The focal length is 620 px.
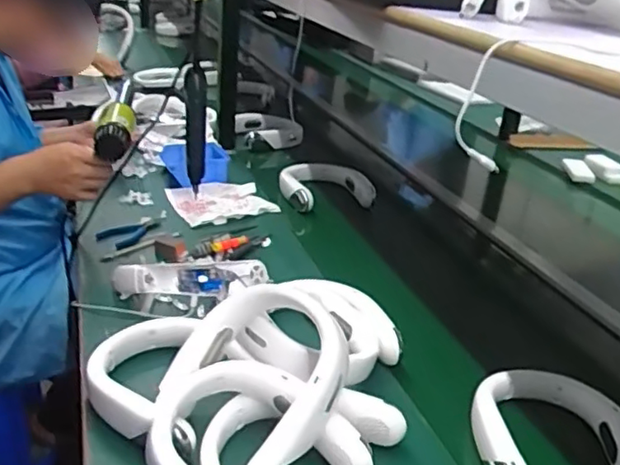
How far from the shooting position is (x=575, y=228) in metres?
2.28

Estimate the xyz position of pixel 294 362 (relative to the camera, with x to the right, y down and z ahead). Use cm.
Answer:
(-1.9, 15.8, 75.0)

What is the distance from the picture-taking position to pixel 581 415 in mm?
810

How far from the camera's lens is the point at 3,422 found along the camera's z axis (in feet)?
4.47

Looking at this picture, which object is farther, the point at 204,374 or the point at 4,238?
the point at 4,238

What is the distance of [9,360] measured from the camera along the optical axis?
1.11 meters

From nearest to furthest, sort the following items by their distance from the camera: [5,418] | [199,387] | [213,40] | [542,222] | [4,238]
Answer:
[199,387], [4,238], [5,418], [542,222], [213,40]

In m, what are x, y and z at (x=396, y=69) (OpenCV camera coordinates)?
(0.382, -0.714, 2.705)

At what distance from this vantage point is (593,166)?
1784 millimetres

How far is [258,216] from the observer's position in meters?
1.25

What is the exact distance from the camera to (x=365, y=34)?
87.9 centimetres

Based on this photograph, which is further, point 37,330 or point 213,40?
point 213,40

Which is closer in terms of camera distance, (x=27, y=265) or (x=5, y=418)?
(x=27, y=265)

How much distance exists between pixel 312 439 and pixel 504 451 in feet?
0.74

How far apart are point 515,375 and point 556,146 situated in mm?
1311

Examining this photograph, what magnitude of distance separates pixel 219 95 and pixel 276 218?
3.176 feet

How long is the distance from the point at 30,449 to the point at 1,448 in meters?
0.06

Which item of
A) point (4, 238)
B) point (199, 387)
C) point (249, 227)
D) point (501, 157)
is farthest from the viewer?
point (501, 157)

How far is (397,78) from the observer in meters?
2.79

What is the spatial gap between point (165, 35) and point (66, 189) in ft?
6.17

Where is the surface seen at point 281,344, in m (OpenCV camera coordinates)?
(-0.035, 0.138, 0.761)

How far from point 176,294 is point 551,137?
1.49 meters

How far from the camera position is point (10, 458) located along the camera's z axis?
1.37 m
